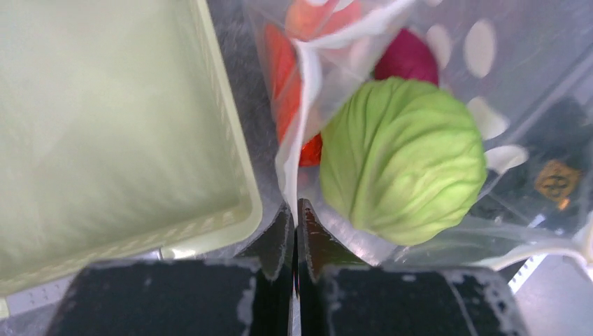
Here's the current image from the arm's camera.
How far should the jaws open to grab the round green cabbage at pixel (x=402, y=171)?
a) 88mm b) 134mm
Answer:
a
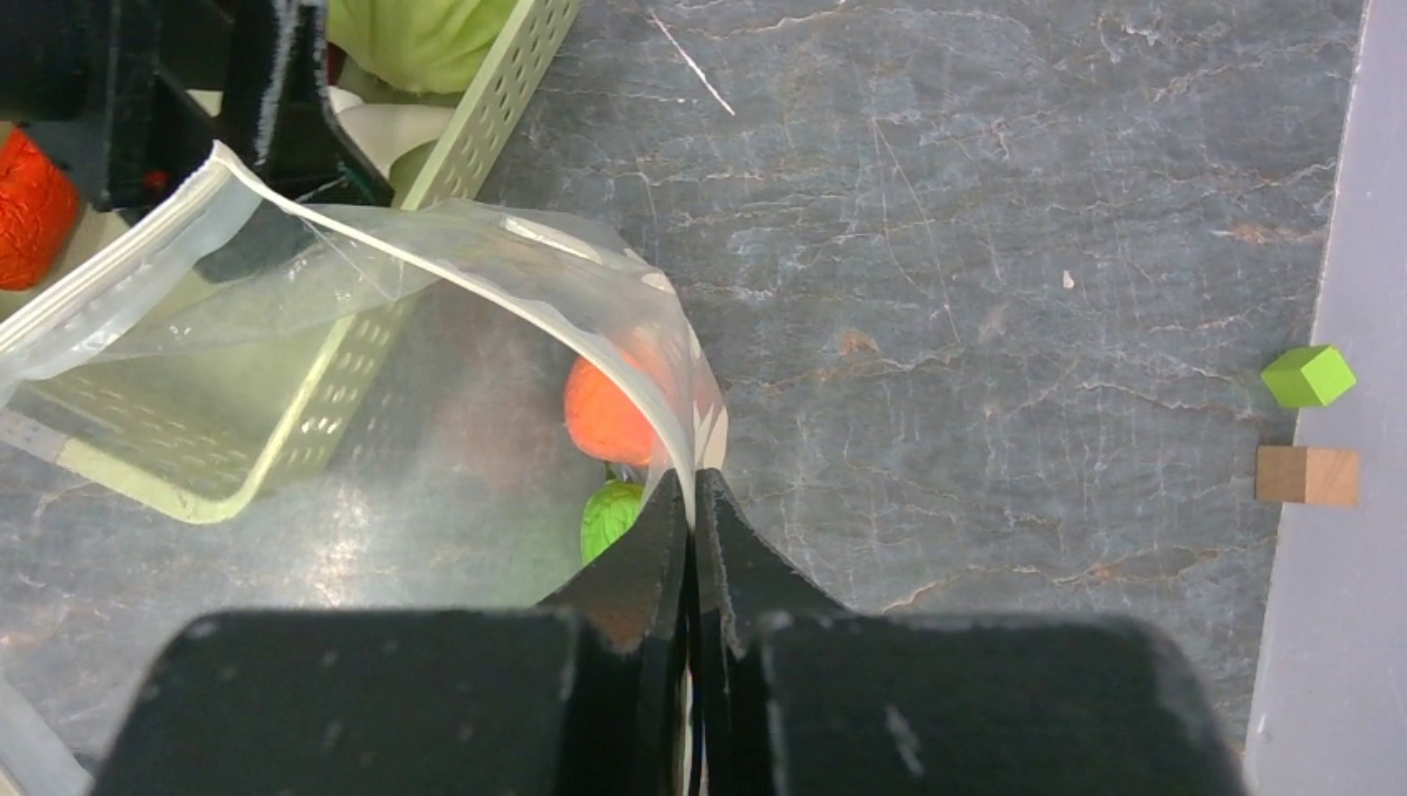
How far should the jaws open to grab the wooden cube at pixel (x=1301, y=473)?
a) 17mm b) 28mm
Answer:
b
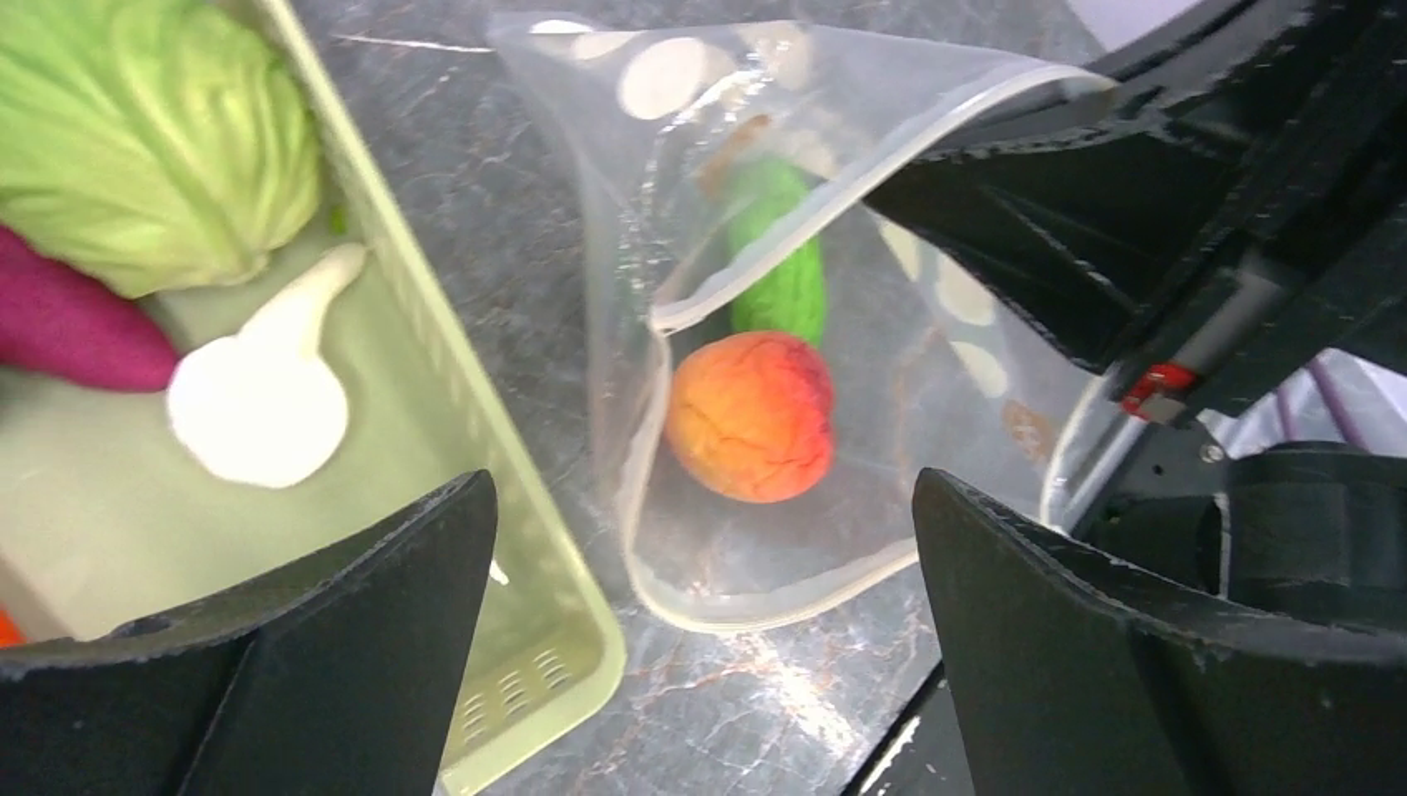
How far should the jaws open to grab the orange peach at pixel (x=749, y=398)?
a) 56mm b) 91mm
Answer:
a
